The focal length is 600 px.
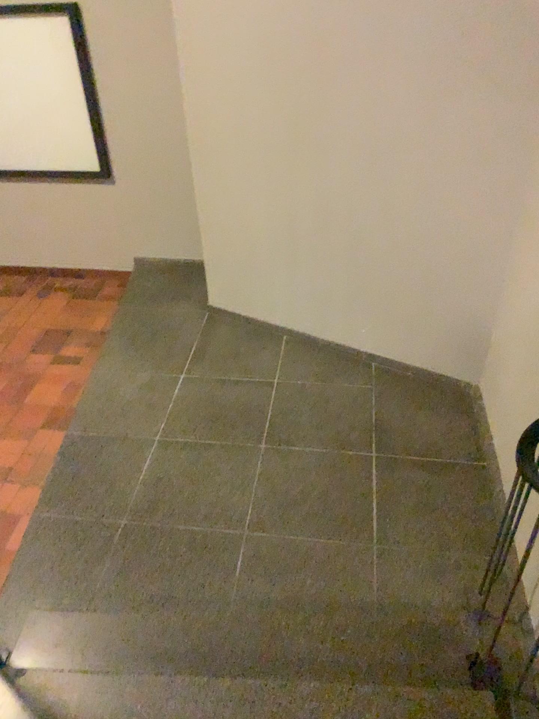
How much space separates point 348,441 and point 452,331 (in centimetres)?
84

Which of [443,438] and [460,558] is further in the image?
[443,438]

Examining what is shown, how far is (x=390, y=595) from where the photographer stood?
7.87 feet

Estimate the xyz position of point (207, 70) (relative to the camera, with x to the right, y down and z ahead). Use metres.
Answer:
(-0.33, -1.51, 3.22)

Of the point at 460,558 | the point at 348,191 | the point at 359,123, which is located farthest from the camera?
the point at 348,191

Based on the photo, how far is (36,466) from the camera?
328cm

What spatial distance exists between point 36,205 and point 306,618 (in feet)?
12.4

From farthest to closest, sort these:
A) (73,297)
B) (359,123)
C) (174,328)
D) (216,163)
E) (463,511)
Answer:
1. (73,297)
2. (174,328)
3. (216,163)
4. (359,123)
5. (463,511)

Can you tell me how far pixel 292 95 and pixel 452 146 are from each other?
86 centimetres

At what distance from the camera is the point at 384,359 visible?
3.63 meters

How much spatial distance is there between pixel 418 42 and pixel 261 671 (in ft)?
8.45

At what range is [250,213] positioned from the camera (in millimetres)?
3586

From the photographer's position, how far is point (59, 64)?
4008 mm

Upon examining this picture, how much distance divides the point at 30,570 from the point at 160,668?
2.96ft

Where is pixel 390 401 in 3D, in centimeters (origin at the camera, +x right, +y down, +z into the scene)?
(69, 28, 338)

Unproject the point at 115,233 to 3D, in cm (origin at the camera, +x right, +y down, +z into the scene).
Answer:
(-121, -93, 472)

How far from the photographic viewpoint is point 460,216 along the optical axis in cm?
292

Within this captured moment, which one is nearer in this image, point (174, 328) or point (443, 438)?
point (443, 438)

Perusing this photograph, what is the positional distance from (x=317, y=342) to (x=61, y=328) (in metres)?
1.91

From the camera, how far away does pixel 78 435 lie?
3254 mm

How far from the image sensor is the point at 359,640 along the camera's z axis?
7.02 ft

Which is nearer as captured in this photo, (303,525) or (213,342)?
(303,525)

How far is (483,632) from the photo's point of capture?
2.20 m
